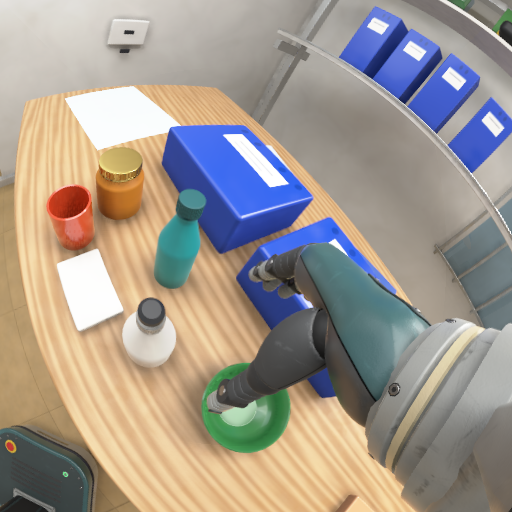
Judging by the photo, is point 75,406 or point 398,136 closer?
point 75,406

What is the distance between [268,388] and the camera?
11.0cm

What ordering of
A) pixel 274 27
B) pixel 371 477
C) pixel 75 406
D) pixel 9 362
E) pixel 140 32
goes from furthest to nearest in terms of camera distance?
pixel 274 27 → pixel 140 32 → pixel 9 362 → pixel 371 477 → pixel 75 406

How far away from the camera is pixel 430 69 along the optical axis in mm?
657

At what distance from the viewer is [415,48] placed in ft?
1.973

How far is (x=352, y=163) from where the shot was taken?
157.1 centimetres

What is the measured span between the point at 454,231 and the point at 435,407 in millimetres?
1689

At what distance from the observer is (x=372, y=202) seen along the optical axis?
1.567 metres

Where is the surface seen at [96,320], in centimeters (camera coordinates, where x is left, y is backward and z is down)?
(22.9, -28.7, 9.2)

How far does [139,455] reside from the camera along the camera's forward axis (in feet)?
0.722

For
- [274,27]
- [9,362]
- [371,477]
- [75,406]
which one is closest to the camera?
[75,406]

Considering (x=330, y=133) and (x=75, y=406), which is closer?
(x=75, y=406)

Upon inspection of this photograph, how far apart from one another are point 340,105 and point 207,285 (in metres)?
1.692

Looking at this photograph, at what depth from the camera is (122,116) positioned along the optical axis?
0.567 meters

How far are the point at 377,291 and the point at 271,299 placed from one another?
0.981ft

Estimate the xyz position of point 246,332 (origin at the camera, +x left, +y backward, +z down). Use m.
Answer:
(0.016, -0.395, 0.129)

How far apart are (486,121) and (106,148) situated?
1.322 meters

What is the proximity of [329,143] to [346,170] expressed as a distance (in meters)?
0.247

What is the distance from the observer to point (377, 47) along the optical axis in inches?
28.20

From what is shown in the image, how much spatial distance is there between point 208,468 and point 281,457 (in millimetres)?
119

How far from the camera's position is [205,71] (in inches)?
53.61

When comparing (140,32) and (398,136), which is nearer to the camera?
(140,32)

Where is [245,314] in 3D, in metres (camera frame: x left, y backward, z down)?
(0.018, -0.413, 0.102)
